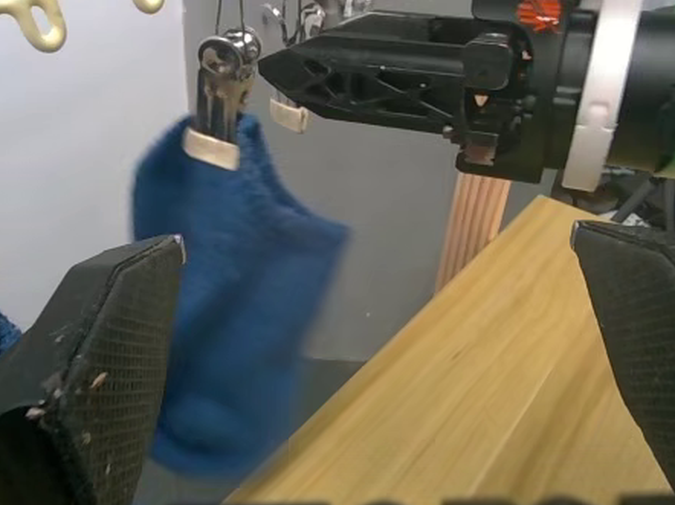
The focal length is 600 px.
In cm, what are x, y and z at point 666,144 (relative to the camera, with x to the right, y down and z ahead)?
(9.7, -3.2, 17.4)

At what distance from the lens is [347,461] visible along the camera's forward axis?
1.106ft

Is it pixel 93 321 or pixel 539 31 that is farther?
pixel 539 31

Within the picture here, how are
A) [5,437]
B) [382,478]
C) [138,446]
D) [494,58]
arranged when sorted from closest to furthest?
[5,437]
[138,446]
[494,58]
[382,478]

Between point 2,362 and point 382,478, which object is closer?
point 2,362

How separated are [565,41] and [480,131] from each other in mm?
35

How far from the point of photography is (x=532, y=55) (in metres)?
0.17

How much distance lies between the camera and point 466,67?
0.17 m

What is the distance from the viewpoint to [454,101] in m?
0.18

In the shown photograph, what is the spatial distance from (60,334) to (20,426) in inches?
0.45

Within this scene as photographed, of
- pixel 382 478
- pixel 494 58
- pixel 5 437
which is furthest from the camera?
pixel 382 478

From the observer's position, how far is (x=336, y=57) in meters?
0.18

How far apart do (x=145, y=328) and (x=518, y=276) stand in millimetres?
435

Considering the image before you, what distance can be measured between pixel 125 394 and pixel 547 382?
1.203 feet

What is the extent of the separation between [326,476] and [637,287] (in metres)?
0.27

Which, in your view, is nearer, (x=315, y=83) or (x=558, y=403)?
(x=315, y=83)

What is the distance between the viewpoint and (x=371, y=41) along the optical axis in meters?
0.18

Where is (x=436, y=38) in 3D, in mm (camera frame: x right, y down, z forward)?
(32, -70, 190)

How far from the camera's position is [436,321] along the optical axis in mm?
432

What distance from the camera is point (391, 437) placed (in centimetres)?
35.3

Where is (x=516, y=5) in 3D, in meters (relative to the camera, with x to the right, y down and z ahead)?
(0.053, -0.073, 0.172)

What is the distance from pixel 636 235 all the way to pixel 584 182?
10.3 centimetres

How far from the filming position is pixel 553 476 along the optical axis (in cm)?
33.5
